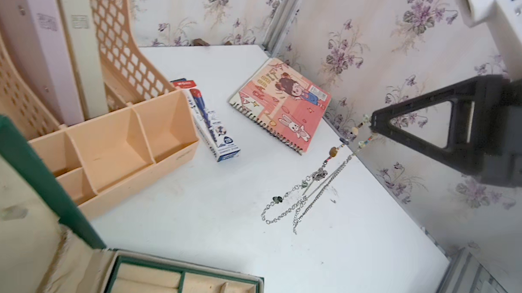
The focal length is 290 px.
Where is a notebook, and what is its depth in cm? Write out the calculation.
Pixel: (279, 99)
Edge pixels: (250, 79), (317, 126)
Apparent size = √((317 − 250)² + (126 − 79)²) = 82 px
True size ≈ 19.2 cm
Distance from the camera = focal length × true size ÷ apparent size = 290 × 19.2 ÷ 82 = 67.9 cm
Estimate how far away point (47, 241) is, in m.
0.233
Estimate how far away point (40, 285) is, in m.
0.228
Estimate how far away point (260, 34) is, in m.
0.863
